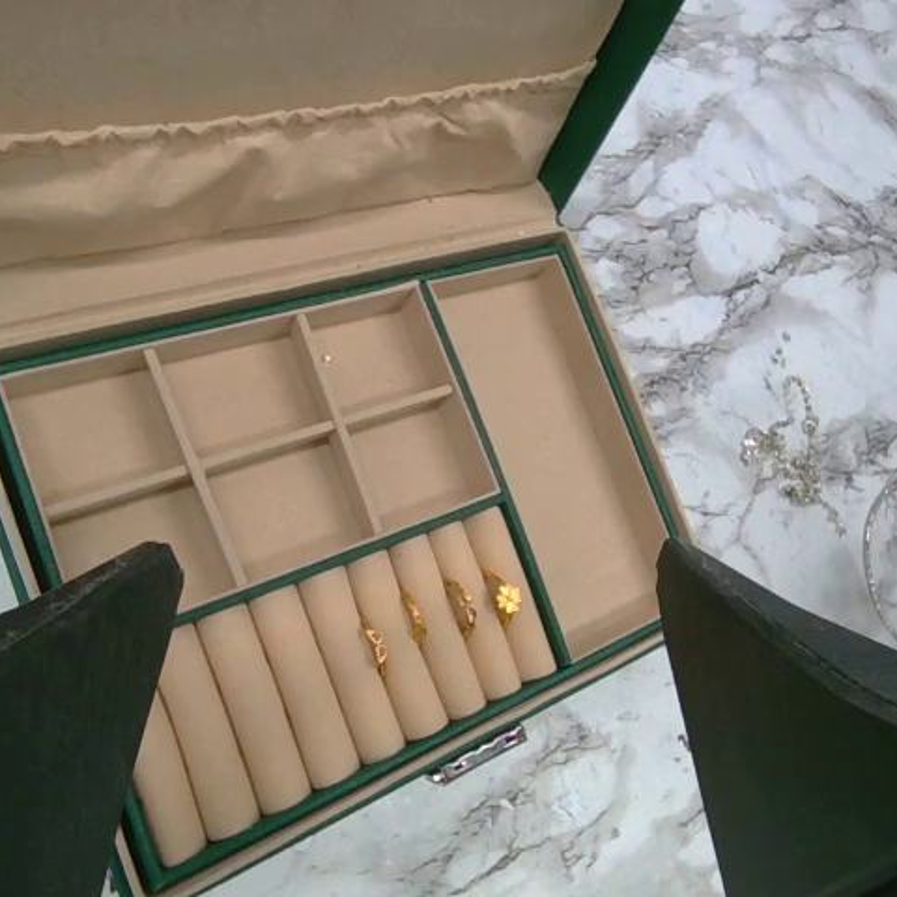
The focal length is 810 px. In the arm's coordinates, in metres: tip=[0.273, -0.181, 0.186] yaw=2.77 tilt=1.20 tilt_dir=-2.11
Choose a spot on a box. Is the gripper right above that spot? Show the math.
Box: at (217, 197)
Where the gripper would land: (279, 620)
Offset right in the picture ≈ -0.034 m
Offset up in the picture ≈ 0.121 m
Picture right, in the arm's axes = (cos(yaw), sin(yaw)) = (cos(2.77), sin(2.77)) = (-0.932, 0.363)
Picture up, in the arm's axes = (-sin(yaw), cos(yaw)) = (-0.363, -0.932)
Move = offset right · picture right + offset up · picture up = -0.034 · (-0.932, 0.363) + 0.121 · (-0.363, -0.932) = (-0.012, -0.125) m
Goal = tip + move = (0.273, -0.181) + (-0.012, -0.125) = (0.261, -0.306) m
Distance to move = √((-0.012)² + (-0.125)²) = 0.126 m
Lined up (within 0.02 m)? 0.126 ≥ 0.02, so no
